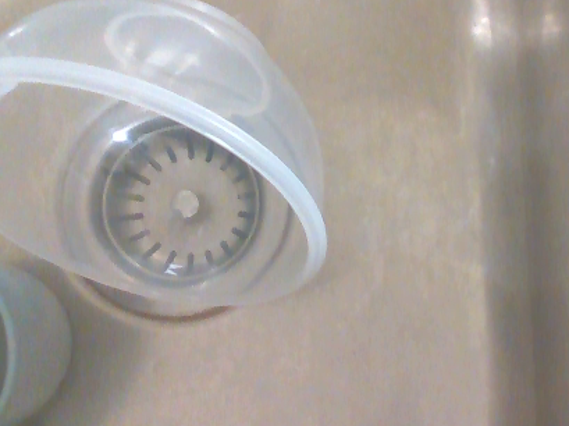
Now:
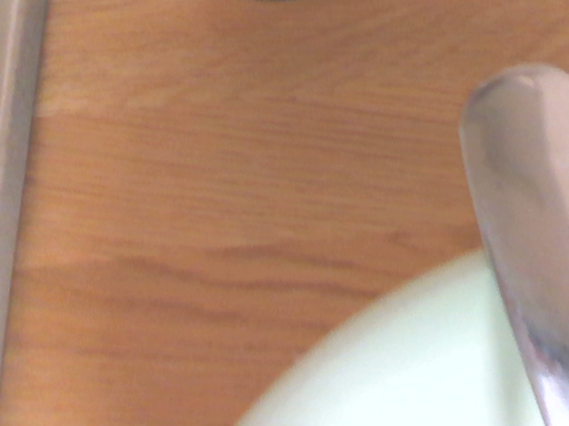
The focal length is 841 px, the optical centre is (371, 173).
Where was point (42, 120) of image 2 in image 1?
out of view
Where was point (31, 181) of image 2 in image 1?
out of view
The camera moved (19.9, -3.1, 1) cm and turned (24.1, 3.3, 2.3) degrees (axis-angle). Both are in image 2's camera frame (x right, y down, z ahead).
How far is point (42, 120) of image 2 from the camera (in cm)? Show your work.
Match in image 1: out of view, so can't triangulate
Depth by eye ≈ 26.5 cm
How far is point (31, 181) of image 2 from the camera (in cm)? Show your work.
Match in image 1: out of view, so can't triangulate
Depth by eye ≈ 25.4 cm
